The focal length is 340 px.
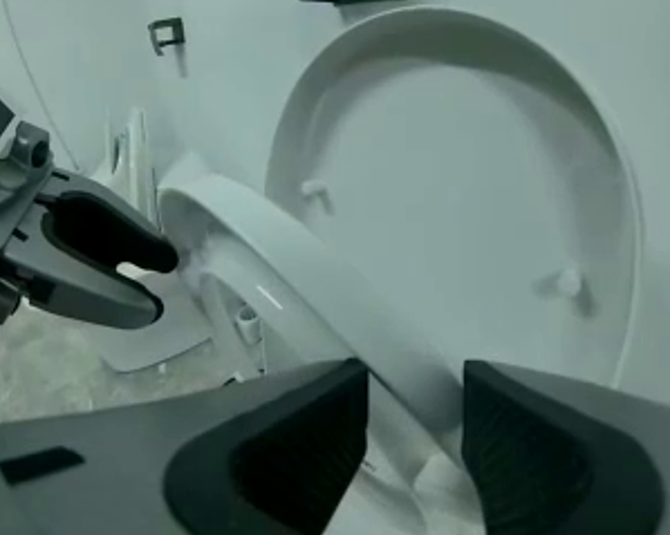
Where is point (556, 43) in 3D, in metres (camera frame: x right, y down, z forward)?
(0.230, -0.234, 0.255)

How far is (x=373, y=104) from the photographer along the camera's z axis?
10.69 inches

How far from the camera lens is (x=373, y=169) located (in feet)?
0.981

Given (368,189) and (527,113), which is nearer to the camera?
(527,113)

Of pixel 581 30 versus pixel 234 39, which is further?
pixel 234 39

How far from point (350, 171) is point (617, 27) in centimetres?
31.0

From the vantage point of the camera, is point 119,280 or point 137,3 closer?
point 119,280

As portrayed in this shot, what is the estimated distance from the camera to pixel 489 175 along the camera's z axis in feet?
0.722

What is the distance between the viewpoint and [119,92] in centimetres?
196.4

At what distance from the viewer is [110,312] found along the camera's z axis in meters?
0.199

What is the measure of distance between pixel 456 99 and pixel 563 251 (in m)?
0.136

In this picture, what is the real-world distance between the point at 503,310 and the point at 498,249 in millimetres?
52

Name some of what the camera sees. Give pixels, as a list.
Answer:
- seat (296, 285)

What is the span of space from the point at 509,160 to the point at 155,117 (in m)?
2.338

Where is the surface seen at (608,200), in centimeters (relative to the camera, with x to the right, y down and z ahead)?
(16.2, -3.4, 15.8)

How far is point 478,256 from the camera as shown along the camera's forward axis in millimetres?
253

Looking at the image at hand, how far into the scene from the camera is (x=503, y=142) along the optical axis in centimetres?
20.2

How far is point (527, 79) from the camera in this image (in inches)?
6.68
